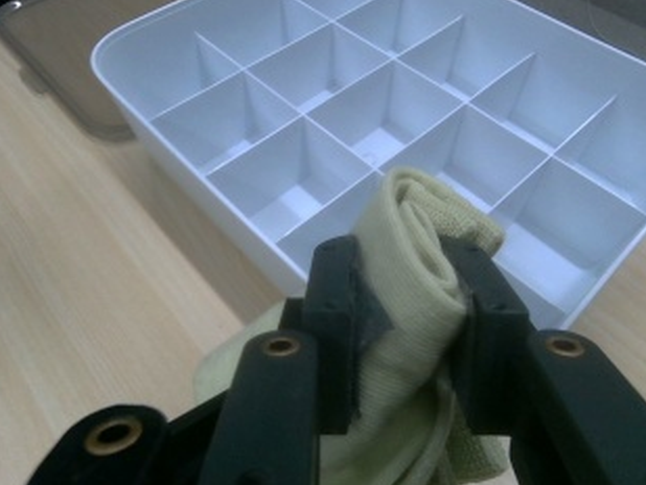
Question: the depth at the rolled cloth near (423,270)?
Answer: 8.2 cm

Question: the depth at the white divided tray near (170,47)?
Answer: 31.2 cm

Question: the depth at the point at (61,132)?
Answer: 36.0 cm

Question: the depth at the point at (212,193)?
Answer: 22.5 cm

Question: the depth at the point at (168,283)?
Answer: 28.5 cm

